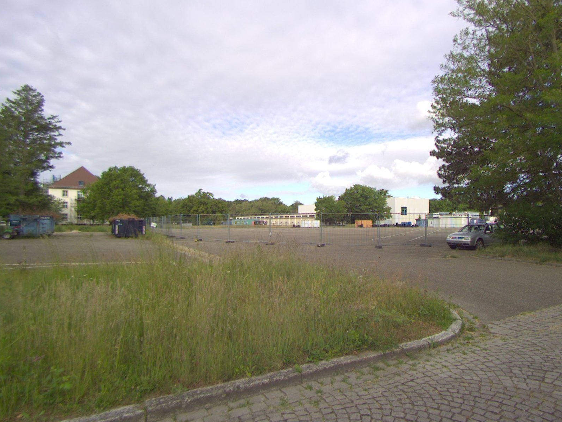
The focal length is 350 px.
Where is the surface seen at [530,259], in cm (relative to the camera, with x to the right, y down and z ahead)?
(977, 182, 1309)

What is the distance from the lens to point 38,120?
76243 millimetres

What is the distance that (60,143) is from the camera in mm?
77990

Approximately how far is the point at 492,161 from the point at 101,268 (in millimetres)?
15137

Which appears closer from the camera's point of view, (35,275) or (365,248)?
(35,275)

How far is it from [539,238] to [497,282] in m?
10.0

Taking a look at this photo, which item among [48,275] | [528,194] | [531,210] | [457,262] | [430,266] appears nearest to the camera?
[48,275]

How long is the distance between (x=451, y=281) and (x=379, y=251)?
7983 millimetres

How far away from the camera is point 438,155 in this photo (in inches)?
945

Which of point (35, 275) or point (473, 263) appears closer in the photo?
point (35, 275)

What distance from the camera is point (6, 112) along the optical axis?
72167 mm

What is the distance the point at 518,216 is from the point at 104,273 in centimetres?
1688

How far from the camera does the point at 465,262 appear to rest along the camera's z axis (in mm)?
11784

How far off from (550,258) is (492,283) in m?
6.93

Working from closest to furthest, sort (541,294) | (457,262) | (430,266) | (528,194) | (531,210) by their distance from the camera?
(541,294) → (430,266) → (457,262) → (531,210) → (528,194)

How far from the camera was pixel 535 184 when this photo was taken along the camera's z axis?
694 inches

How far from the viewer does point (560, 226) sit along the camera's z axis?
15306 millimetres

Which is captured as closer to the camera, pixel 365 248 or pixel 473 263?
pixel 473 263

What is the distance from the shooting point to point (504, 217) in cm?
1639

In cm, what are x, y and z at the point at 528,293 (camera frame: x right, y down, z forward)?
(526, 168, 711)

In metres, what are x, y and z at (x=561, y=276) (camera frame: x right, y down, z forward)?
(7.66, 1.71, 9.09)

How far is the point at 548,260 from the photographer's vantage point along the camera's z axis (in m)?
12.3

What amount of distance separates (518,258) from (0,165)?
31.6 m
